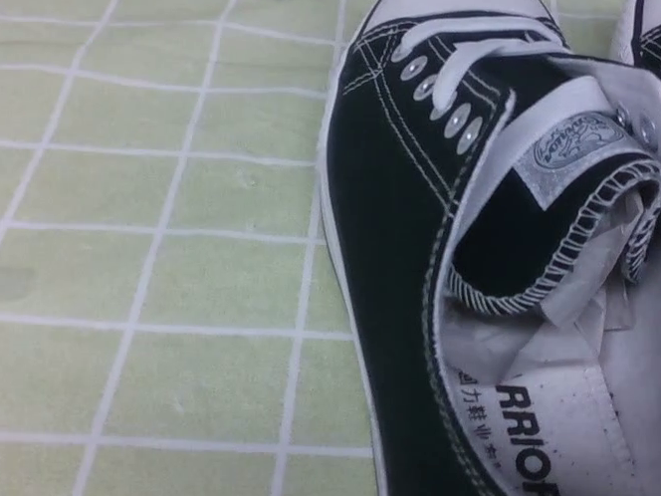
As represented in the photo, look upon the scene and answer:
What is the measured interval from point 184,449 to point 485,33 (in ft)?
0.49

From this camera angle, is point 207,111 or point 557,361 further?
point 207,111

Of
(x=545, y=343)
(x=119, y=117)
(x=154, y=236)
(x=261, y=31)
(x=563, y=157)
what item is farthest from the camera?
(x=261, y=31)

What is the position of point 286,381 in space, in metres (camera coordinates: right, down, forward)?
(-0.012, 0.038, 0.257)

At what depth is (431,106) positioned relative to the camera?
24.1 centimetres

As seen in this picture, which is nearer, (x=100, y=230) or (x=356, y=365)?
(x=356, y=365)

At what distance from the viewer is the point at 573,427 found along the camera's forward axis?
0.718ft

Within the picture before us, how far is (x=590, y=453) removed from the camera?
21.5 cm

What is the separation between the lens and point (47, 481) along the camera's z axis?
23.6 cm

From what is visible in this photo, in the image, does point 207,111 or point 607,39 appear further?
point 607,39

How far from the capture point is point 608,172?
188 millimetres

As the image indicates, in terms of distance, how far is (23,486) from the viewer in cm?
23.5

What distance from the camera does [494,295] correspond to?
21.1cm

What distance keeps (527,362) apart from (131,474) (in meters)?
0.10

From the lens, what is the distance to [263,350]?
0.870 ft

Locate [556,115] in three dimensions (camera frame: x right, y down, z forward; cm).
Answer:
(5.4, -3.2, 21.2)

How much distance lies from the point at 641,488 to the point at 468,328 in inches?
2.22

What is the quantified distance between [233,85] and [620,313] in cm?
19.3

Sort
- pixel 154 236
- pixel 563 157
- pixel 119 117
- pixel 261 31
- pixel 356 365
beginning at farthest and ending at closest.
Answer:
pixel 261 31
pixel 119 117
pixel 154 236
pixel 356 365
pixel 563 157

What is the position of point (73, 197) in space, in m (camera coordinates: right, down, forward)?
(-0.084, -0.017, 0.310)

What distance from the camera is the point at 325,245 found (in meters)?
0.30

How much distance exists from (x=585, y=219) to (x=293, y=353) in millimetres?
107

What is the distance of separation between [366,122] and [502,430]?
0.333 feet
